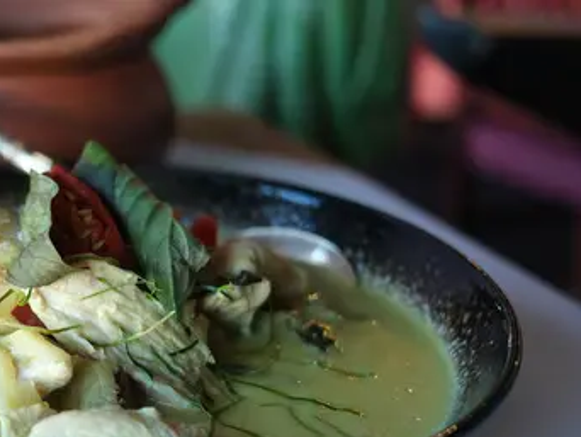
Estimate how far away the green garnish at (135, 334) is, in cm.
53.6
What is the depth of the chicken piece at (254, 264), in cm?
58.5
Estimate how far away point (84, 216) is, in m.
0.558
